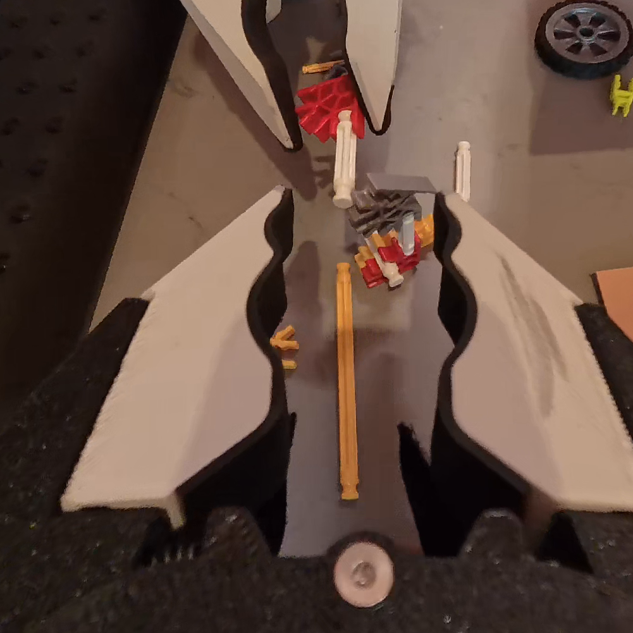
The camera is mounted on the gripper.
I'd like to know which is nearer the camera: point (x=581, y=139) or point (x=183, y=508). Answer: point (x=183, y=508)
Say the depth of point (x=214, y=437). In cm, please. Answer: 7.4
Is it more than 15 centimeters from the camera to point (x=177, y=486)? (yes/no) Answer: no
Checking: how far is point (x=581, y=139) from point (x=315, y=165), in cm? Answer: 12.0
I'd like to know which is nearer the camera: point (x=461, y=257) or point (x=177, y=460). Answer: point (x=177, y=460)
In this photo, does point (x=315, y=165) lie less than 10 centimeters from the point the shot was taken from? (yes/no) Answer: no
